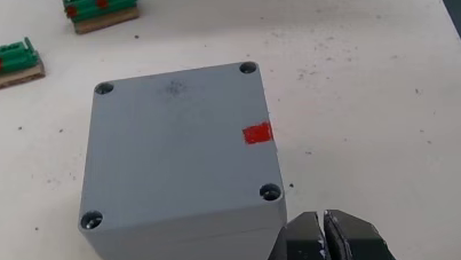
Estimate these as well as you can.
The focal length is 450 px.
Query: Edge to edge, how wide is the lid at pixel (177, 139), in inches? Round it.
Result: The physical width of the lid at pixel (177, 139) comes out to 3 in.
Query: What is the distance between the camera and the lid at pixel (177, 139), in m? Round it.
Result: Relative to the camera, the lid at pixel (177, 139) sits at a depth of 0.17 m.
